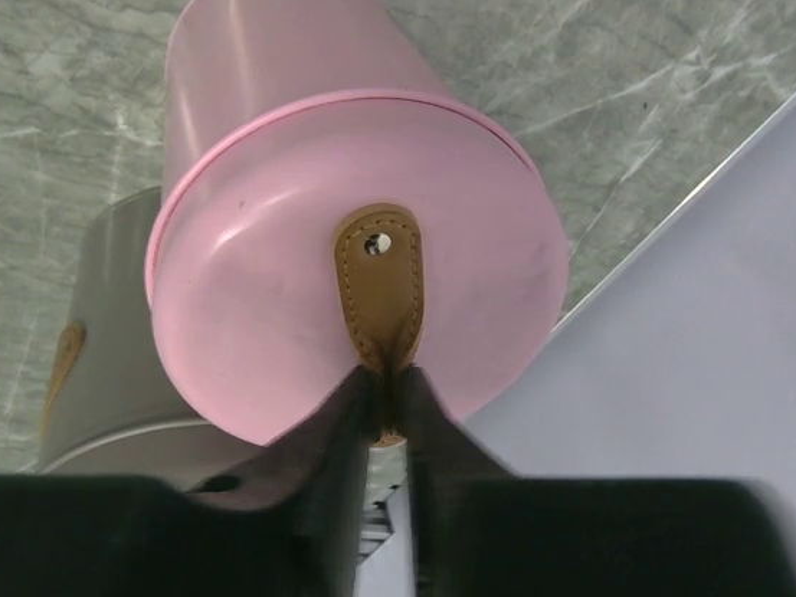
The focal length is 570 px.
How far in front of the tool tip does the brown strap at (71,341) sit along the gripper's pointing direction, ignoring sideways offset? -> ~0.043 m.
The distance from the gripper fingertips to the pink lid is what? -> ~0.036 m.
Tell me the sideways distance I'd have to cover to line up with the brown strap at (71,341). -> 0.122 m to the left.
